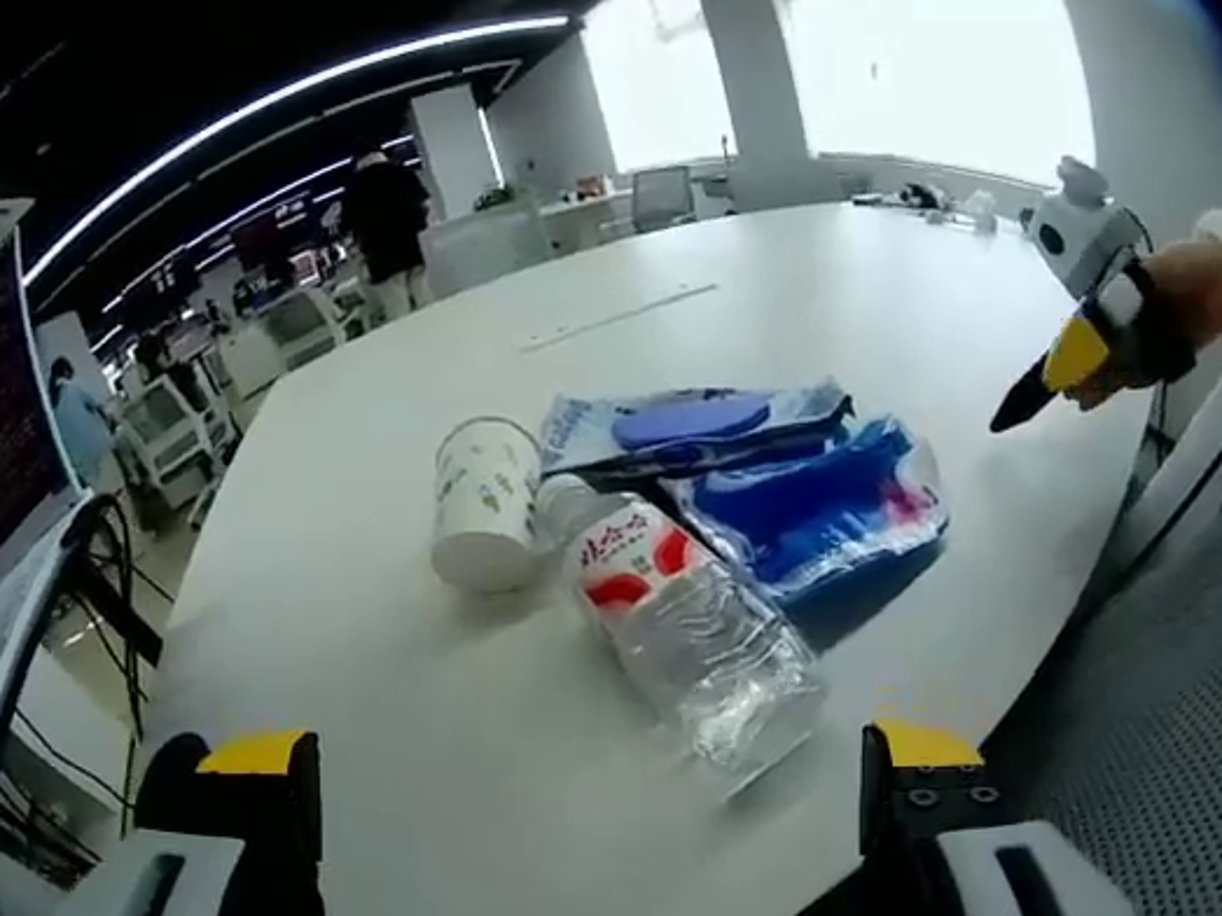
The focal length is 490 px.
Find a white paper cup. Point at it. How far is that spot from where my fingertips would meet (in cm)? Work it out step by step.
Where the fingertips would meet: at (580, 708), depth ≈ 12.4 cm
White paper cup: at (489, 466), depth ≈ 25.3 cm
Ahead = object depth - fingertip depth = 25.3 - 12.4 = 12.9 cm
Right of the fingertips ≈ -5.0 cm
Down from the fingertips ≈ -7.8 cm
Distance = √(ahead² + right² + down²) = √(12.9² + (-5.0)² + (-7.8)²) = 15.9 cm
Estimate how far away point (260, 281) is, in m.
2.098
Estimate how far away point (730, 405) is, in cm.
32.9
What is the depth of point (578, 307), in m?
0.676
